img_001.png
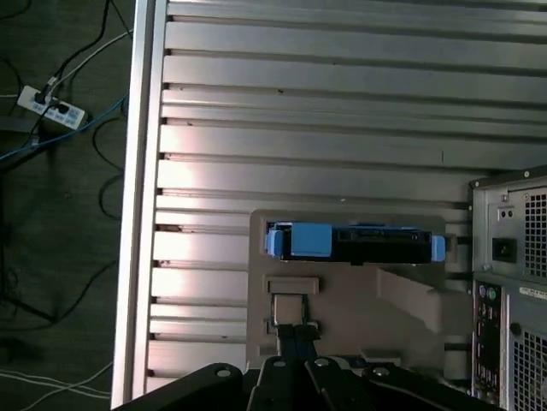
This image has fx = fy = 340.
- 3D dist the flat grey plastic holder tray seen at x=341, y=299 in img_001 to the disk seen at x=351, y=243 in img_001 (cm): 16
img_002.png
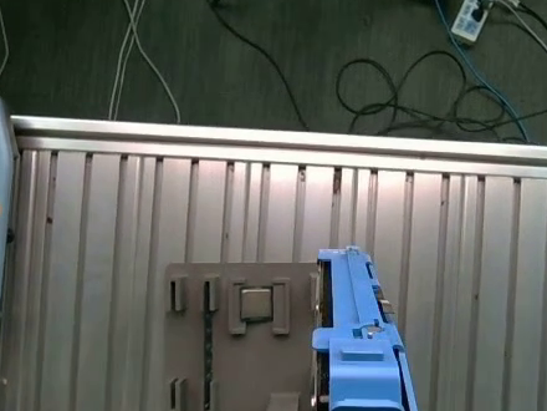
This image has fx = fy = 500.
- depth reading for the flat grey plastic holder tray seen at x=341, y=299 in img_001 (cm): 37
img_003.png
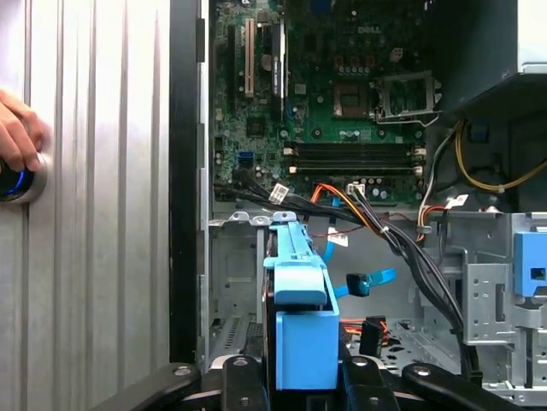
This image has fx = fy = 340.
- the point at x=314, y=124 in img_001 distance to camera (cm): 38
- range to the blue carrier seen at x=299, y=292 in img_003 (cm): 11
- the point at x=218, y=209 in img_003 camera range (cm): 40
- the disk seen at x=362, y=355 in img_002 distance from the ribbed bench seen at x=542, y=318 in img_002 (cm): 49
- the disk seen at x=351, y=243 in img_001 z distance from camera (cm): 22
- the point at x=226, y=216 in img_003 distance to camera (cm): 40
